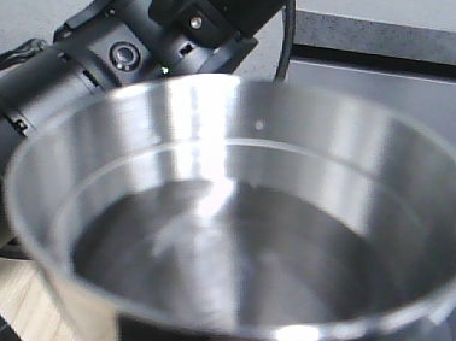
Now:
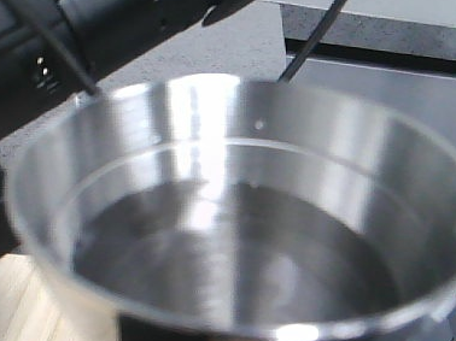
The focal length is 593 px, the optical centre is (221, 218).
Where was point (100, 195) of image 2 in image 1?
moved
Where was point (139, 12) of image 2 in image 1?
moved
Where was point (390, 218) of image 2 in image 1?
moved
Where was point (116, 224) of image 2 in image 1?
moved
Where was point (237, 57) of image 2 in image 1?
hidden
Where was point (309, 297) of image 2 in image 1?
moved
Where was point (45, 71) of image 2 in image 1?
moved
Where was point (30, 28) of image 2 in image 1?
moved
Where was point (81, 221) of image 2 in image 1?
moved
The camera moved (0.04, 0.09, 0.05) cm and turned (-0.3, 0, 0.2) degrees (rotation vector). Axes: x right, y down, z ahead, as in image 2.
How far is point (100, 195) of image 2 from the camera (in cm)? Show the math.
In image 1: it moved, so can't triangulate
Depth by eye ≈ 10.4 cm
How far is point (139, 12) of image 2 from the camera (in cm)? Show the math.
In image 1: it moved, so can't triangulate
Depth by eye ≈ 23.2 cm
